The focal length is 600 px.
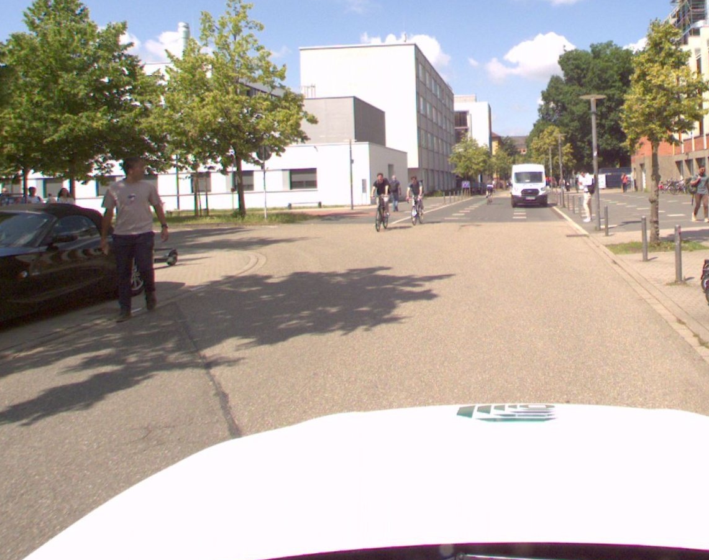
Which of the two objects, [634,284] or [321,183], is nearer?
[634,284]

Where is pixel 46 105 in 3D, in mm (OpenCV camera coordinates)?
(-11093, -6595, 25124)

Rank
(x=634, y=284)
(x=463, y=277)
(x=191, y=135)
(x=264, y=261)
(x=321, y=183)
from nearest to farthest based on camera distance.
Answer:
(x=634, y=284) < (x=463, y=277) < (x=264, y=261) < (x=191, y=135) < (x=321, y=183)

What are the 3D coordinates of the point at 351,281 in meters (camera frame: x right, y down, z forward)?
(0.04, 0.00, 9.42)

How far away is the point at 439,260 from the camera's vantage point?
1131 centimetres

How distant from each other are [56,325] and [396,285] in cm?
393

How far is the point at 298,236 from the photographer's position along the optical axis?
18.2 metres

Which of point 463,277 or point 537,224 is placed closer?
point 463,277

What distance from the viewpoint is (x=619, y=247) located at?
1200cm

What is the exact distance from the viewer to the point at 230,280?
10147 mm

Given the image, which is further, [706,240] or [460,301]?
[706,240]

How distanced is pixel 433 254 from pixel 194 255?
5416mm

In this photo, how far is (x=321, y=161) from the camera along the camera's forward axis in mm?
44470

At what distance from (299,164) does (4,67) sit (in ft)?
97.5

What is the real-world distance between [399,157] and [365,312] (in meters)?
47.5

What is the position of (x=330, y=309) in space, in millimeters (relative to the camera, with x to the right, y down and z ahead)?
(-205, 319, 7583)

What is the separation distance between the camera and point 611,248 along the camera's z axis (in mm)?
11660

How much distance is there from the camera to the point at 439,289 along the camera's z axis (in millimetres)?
8424

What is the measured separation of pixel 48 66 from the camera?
83.2 ft

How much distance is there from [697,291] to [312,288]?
5229 mm

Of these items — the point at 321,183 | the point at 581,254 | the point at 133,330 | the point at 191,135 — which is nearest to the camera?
the point at 133,330

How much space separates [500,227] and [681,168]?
35.2 m

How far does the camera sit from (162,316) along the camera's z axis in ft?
25.7
